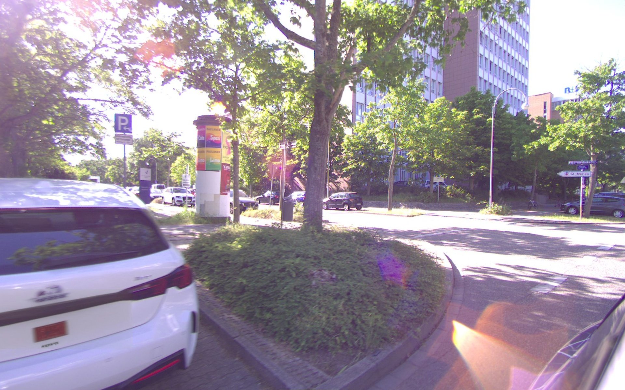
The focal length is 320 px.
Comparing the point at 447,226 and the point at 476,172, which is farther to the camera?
the point at 476,172

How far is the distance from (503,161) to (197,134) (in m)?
25.5

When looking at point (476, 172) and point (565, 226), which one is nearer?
point (565, 226)

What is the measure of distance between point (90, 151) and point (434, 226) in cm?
3825

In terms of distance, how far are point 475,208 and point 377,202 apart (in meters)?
8.01

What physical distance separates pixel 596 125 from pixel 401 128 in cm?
1078

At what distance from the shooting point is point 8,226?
178cm

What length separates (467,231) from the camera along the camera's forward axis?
1254 cm

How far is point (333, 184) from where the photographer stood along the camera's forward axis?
131ft

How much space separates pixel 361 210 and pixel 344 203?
7.48 ft

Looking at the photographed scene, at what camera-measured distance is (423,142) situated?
74.9ft

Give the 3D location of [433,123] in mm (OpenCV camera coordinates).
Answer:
(9906, -5186, 25537)

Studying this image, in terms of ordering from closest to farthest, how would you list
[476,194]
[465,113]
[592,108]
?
[592,108]
[465,113]
[476,194]

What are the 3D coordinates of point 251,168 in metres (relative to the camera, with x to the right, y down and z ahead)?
(-6.68, -2.58, 37.83)

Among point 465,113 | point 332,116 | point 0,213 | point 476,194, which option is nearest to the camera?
point 0,213

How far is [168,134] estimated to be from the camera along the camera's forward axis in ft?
103

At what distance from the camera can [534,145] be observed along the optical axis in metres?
25.1

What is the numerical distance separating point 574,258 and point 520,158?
89.8ft

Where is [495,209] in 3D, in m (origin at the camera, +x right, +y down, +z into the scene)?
(12.29, 1.18, 21.26)

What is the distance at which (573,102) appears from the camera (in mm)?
18799

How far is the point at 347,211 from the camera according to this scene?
2466 cm

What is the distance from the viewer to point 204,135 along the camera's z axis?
12.4 metres

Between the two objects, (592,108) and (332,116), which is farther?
(592,108)
